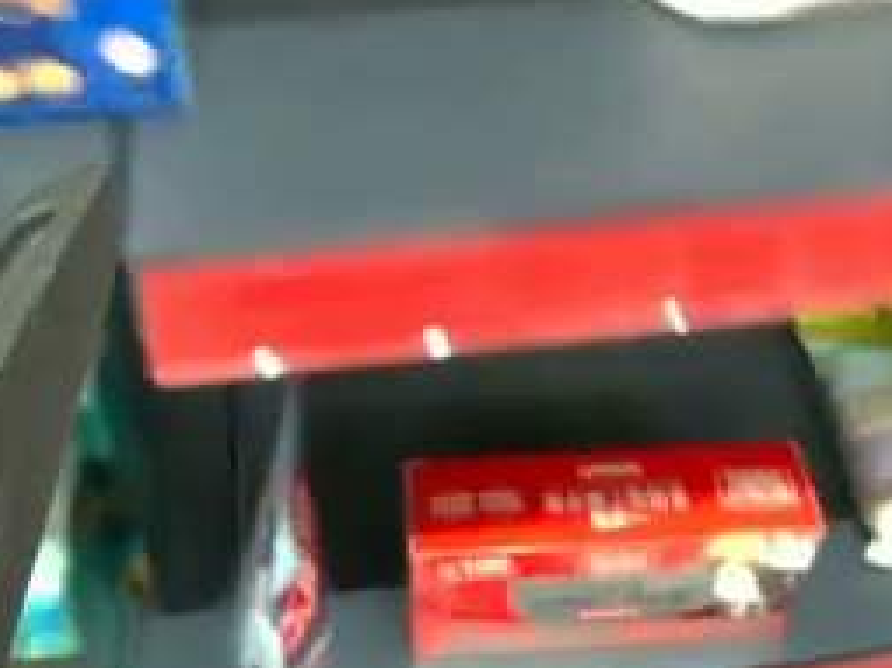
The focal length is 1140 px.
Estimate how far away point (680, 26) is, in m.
0.50
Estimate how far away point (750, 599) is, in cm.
70.7
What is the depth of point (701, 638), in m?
0.73
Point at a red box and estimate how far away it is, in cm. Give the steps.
Pixel: (613, 547)
Edges: (412, 558), (820, 536)
Span in the image = √((820 − 412)² + (558 − 536)²) = 409 px
True span ≈ 24.0 cm
Distance from the camera = focal length × true span ÷ span in the image = 1140 × 24.0 ÷ 409 = 66.9 cm
